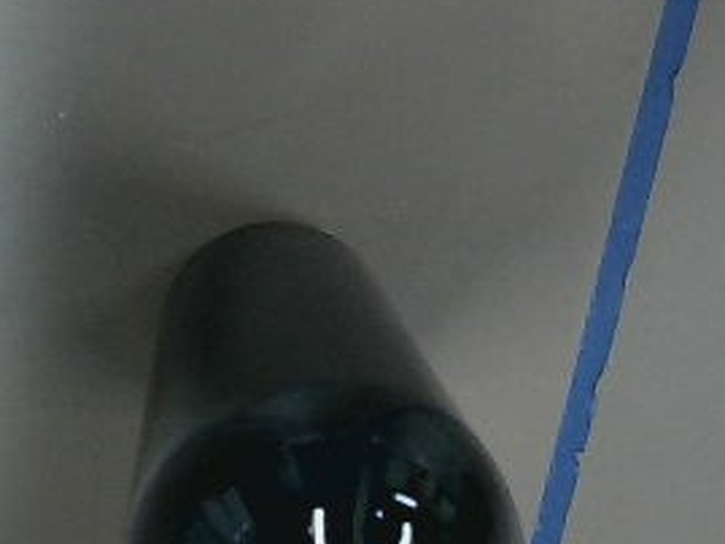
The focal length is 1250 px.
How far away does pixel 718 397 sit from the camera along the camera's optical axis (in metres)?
0.388

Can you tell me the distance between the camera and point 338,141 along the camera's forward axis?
35.3 centimetres

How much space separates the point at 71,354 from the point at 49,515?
5.2 centimetres

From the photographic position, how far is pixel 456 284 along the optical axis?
0.368 meters

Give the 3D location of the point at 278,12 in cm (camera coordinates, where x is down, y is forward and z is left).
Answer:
(-7.1, 34.2, 2.3)

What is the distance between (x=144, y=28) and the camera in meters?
0.339

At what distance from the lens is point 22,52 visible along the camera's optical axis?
33.7 centimetres

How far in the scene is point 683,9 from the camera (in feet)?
1.168

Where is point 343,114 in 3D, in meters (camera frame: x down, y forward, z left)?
(-0.044, 0.351, 0.005)

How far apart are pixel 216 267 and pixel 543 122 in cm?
10.4

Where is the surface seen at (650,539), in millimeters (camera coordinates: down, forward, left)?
(86, 398, -92)

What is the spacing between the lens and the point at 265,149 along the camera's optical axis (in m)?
0.351

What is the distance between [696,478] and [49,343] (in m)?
0.204

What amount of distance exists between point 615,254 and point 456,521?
7.25 inches

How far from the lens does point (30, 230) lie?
0.349m

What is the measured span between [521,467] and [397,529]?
0.195m

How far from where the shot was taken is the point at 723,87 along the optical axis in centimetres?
36.3
